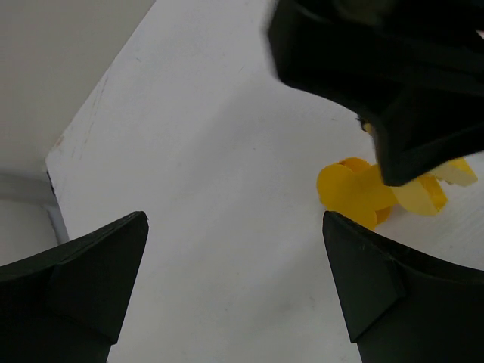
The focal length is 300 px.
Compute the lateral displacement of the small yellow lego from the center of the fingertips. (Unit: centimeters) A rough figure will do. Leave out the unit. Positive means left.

-9

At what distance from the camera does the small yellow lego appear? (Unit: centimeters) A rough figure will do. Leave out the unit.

24

